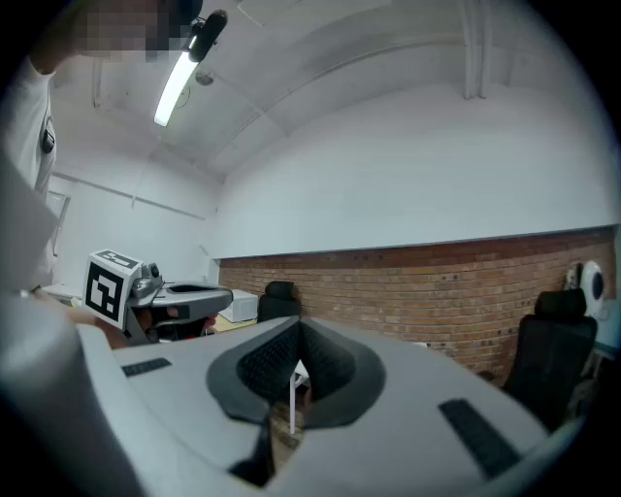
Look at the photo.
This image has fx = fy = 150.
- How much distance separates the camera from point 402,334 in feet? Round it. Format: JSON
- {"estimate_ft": 3}
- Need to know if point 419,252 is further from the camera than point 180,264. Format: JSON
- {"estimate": false}
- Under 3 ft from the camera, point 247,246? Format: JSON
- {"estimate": false}
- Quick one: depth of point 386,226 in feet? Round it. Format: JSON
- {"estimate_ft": 3}
